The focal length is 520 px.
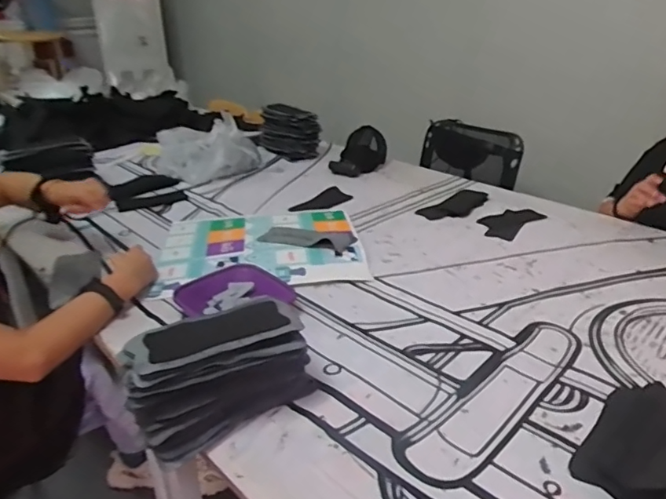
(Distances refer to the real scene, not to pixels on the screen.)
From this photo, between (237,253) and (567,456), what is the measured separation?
0.816 metres

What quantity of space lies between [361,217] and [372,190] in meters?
0.251

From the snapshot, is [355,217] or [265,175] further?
[265,175]

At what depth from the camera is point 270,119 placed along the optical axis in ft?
6.741

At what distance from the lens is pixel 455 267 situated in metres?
1.158

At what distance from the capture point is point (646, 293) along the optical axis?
1049 millimetres

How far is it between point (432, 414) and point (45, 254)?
1146 millimetres

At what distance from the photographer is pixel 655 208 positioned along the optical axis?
1.297 meters

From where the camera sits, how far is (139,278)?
3.789 ft

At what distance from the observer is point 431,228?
135.2 cm

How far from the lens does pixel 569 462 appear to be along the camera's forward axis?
2.204ft

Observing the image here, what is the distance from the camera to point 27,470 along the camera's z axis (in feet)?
3.712

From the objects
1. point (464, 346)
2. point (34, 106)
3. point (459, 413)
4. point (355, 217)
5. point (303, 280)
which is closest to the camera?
point (459, 413)

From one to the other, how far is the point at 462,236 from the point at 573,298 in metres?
0.345

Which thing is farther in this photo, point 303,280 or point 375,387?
point 303,280

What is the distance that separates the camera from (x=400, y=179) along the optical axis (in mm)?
1732

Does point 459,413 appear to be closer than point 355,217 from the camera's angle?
Yes

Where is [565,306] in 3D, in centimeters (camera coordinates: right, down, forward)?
(44.9, 11.0, 100.3)

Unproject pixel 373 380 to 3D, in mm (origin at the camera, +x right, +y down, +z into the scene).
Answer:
(65, 210, 830)

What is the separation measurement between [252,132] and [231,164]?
0.579m

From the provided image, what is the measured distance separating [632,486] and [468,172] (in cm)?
199.3

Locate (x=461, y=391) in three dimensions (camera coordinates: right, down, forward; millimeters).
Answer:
(198, 218, 798)

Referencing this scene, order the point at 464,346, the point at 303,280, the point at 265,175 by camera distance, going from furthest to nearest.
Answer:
1. the point at 265,175
2. the point at 303,280
3. the point at 464,346
